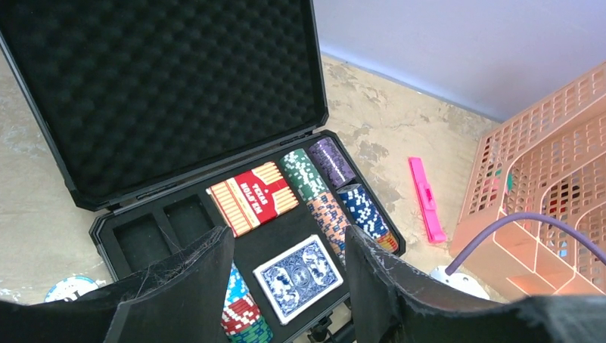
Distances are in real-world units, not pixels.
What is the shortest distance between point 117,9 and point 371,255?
347 millimetres

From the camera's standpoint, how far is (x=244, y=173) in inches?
15.55

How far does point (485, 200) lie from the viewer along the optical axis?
55.5 cm

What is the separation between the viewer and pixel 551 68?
2.187 ft

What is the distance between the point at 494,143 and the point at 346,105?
32.0 cm

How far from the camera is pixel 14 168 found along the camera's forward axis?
0.357m

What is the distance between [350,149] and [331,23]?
0.247 meters

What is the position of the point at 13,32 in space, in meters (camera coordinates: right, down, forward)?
(-0.241, -0.116, 0.273)

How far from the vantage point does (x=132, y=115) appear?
0.345 meters

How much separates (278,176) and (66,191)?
0.791 feet

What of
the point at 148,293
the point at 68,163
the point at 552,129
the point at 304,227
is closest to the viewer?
the point at 148,293

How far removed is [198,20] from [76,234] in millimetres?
272

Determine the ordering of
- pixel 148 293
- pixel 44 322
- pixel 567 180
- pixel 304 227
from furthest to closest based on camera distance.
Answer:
1. pixel 567 180
2. pixel 304 227
3. pixel 148 293
4. pixel 44 322

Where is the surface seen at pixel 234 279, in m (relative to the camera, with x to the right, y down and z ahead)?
(-0.070, 0.110, 0.329)

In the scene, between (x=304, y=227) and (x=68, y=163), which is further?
(x=304, y=227)

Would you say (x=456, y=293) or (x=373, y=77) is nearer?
(x=456, y=293)

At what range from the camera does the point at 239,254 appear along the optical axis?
35.6 centimetres

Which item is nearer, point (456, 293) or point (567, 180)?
point (456, 293)

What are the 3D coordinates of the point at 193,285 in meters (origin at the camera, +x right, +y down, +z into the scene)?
(-0.032, 0.033, 0.092)

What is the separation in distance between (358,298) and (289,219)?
0.953ft

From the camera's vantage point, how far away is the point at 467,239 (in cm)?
52.3

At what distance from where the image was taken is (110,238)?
0.318 metres

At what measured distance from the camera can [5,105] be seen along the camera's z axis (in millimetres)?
381
